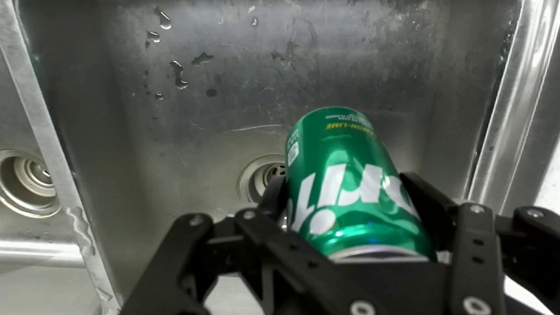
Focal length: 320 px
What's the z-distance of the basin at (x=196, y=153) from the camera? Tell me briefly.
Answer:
The camera is 42.2 cm from the basin at (x=196, y=153).
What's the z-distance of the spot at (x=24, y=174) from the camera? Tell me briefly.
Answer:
The camera is 50.0 cm from the spot at (x=24, y=174).
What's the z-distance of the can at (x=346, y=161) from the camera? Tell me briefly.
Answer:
The camera is 14.1 cm from the can at (x=346, y=161).
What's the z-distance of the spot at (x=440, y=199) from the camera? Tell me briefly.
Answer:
The camera is 13.2 cm from the spot at (x=440, y=199).
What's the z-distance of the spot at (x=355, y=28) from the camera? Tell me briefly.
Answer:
The camera is 33.6 cm from the spot at (x=355, y=28).
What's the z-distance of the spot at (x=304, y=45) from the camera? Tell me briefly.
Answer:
The camera is 34.9 cm from the spot at (x=304, y=45).
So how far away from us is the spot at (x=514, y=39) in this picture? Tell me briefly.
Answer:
21.6 cm from the camera.
